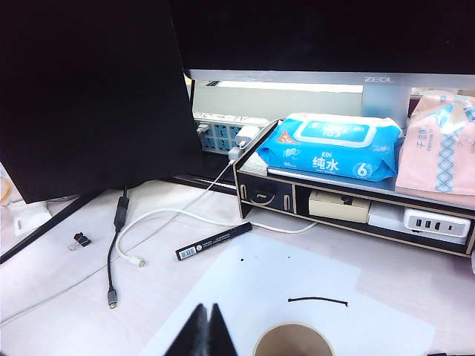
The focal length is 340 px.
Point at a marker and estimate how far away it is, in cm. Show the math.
Location: (197, 248)
Edge pixels: (176, 256), (251, 225)
Size in pixels = sqrt((251 - 176)^2 + (256 - 225)^2) = 81 px
Physical size: about 13.9 cm
Depth = focal length * physical size / size in pixels = 340 * 13.9 / 81 = 58.3 cm
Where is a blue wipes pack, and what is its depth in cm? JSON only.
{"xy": [346, 146], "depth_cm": 48.7}
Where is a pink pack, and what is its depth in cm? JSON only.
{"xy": [438, 157], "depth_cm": 42.4}
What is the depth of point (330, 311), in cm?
45.2
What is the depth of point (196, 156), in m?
0.677
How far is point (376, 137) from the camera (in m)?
0.496
